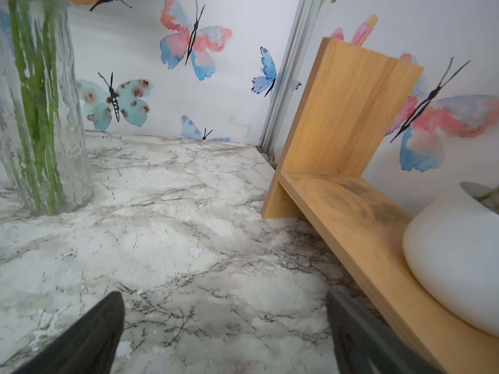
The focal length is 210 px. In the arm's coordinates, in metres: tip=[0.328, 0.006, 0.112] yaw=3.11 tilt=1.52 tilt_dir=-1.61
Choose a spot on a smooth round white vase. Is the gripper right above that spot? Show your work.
Smooth round white vase: pixel (454, 252)
Going straight down, the gripper lands: below the picture
Gap right in the picture ≈ 0.163 m
Gap up in the picture ≈ 0.048 m
Picture right, in the arm's axes = (cos(yaw), sin(yaw)) = (cos(3.11), sin(3.11)) = (-1.000, 0.032)
Picture up, in the arm's axes = (-sin(yaw), cos(yaw)) = (-0.032, -1.000)
Move = gap right × picture right + gap up × picture up = 0.163 × (-1.000, 0.032) + 0.048 × (-0.032, -1.000) = (-0.165, -0.043) m
New position = tip + move = (0.328, 0.006) + (-0.165, -0.043) = (0.163, -0.037) m
Distance to move = √((-0.165)² + (-0.043)²) = 0.171 m
Lined up (within 0.02 m)? 0.171 ≥ 0.02, so no
